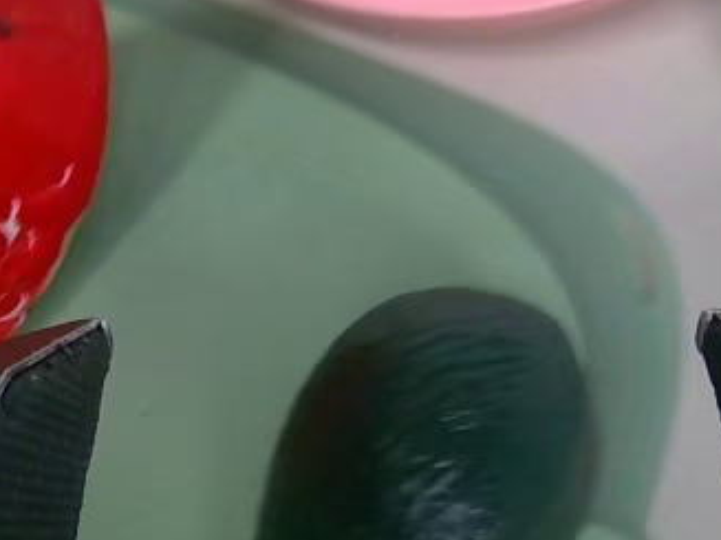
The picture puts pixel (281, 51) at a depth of 240 mm.
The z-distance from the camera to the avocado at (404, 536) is 131 mm.
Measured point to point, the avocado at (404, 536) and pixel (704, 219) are 117 mm apart.
